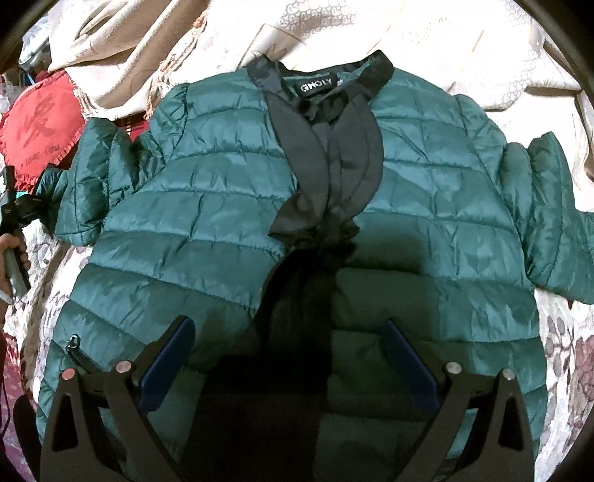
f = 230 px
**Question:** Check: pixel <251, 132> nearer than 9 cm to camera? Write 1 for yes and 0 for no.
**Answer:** 0

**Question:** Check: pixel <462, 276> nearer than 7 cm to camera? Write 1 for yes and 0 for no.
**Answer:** 0

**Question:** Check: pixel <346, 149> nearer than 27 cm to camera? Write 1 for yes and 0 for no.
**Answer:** 1

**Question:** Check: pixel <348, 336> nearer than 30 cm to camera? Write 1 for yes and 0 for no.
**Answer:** 1

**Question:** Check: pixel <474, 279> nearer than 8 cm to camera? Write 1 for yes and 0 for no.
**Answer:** 0

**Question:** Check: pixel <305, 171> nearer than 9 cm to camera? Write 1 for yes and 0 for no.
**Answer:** 0

